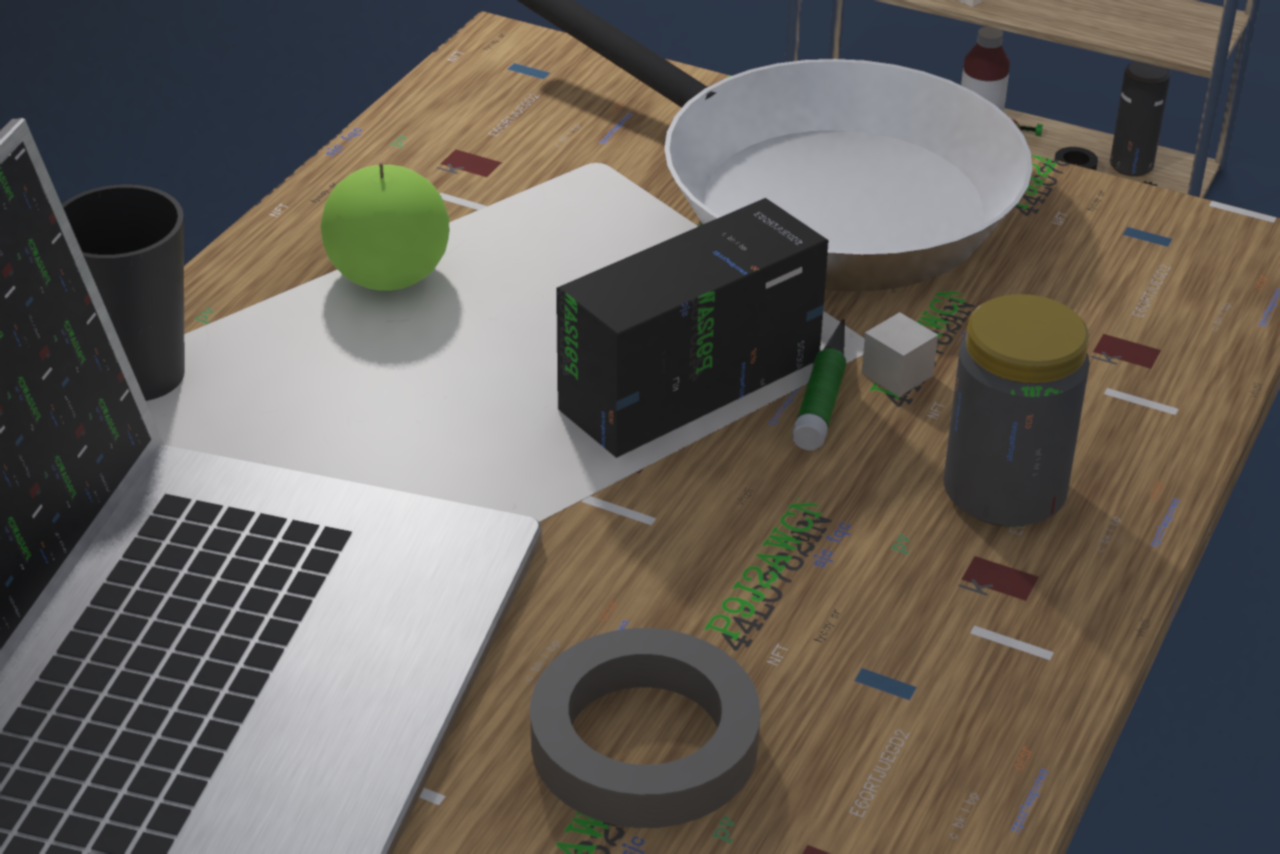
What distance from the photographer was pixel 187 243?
2609mm

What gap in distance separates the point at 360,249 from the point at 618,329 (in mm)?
216

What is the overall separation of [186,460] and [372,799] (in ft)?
0.93

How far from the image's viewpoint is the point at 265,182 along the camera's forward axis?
2.71 meters

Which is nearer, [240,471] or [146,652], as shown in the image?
[146,652]

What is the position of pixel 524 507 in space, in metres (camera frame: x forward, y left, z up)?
(1.276, 0.065, -0.045)

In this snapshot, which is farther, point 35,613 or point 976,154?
point 976,154

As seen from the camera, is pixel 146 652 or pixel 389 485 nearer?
pixel 146 652

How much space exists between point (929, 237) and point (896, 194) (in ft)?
0.18

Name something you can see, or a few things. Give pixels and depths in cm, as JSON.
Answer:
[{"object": "jar", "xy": [1016, 410], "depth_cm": 121.1}, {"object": "box", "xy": [689, 325], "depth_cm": 129.0}]

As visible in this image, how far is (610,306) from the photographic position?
1.27 m

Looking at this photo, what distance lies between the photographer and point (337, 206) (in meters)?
1.40

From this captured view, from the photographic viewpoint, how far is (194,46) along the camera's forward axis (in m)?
2.96

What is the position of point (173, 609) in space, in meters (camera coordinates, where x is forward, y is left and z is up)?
(1.189, 0.244, -0.095)

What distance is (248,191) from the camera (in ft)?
8.85

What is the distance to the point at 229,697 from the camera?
1139 millimetres

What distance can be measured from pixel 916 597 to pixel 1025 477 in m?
0.09

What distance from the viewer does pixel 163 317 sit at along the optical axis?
4.308ft
